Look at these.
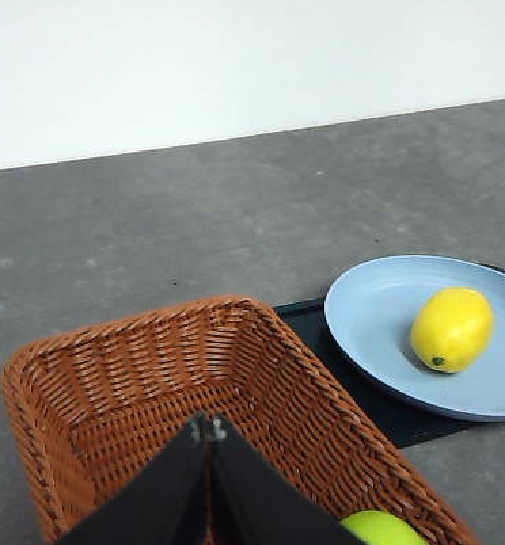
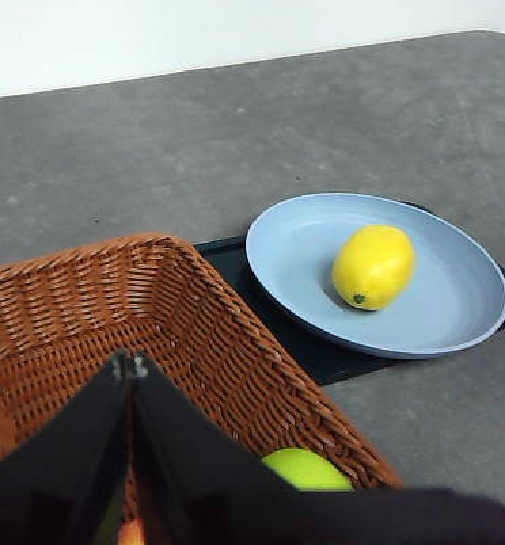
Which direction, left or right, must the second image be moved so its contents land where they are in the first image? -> right
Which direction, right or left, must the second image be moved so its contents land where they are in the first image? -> right
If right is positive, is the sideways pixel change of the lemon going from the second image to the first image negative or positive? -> positive
